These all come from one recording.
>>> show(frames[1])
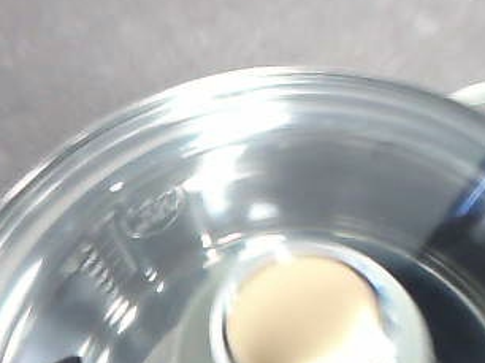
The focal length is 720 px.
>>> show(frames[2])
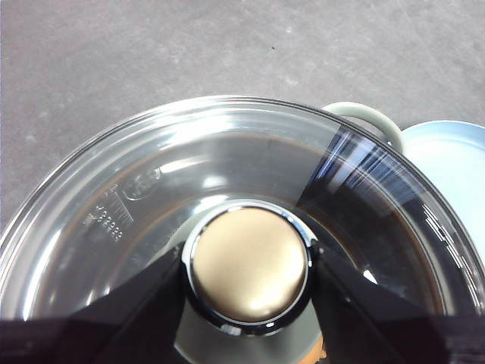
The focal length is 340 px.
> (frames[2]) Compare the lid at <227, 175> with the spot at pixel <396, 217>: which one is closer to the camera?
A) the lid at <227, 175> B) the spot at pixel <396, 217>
B
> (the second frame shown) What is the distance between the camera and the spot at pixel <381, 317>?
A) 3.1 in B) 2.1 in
A
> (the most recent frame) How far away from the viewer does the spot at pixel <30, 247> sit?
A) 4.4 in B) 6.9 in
B
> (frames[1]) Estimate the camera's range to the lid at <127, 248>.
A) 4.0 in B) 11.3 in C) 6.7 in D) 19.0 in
B
